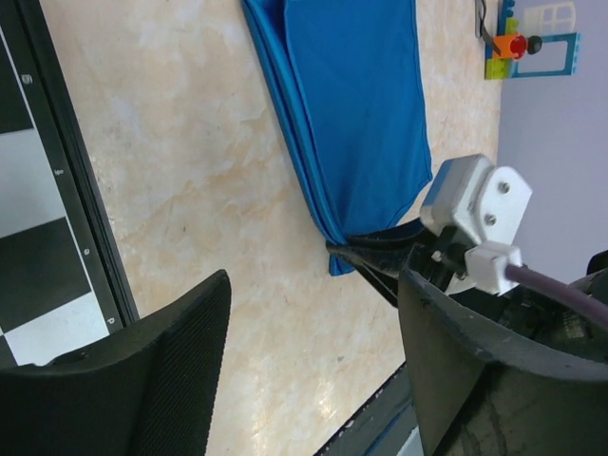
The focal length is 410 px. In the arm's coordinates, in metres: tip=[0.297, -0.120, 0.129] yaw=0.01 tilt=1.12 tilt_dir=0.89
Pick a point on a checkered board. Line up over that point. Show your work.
Checkered board: at (4, 311)
Spot straight below the gripper: (141, 249)
Gap right in the image ≈ -0.068 m
Gap up in the image ≈ -0.013 m
Image right, in the arm's axes = (cos(yaw), sin(yaw)) = (cos(0.01), sin(0.01)) = (1.000, 0.010)
Image up, in the arm's axes = (-sin(yaw), cos(yaw)) = (-0.010, 1.000)
Move = gap right × image right + gap up × image up = -0.068 × (1.000, 0.010) + (-0.013) × (-0.010, 1.000) = (-0.068, -0.014) m
Target = tip + move = (0.297, -0.120) + (-0.068, -0.014) = (0.229, -0.134) m
Length of the move = √((-0.068)² + (-0.014)²) = 0.069 m
Lined up to begin with (within 0.02 m)? 0.069 ≥ 0.02, so no
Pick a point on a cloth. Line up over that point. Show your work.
Cloth: at (333, 45)
Spot straight below the gripper: (141, 249)
Gap right in the image ≈ 0.163 m
Gap up in the image ≈ 0.146 m
Image right, in the arm's axes = (cos(yaw), sin(yaw)) = (cos(0.01), sin(0.01)) = (1.000, 0.010)
Image up, in the arm's axes = (-sin(yaw), cos(yaw)) = (-0.010, 1.000)
Move = gap right × image right + gap up × image up = 0.163 × (1.000, 0.010) + 0.146 × (-0.010, 1.000) = (0.162, 0.148) m
Target = tip + move = (0.297, -0.120) + (0.162, 0.148) = (0.459, 0.028) m
Length of the move = √(0.162² + 0.148²) = 0.219 m
Lined up to begin with (within 0.02 m)? 0.219 ≥ 0.02, so no
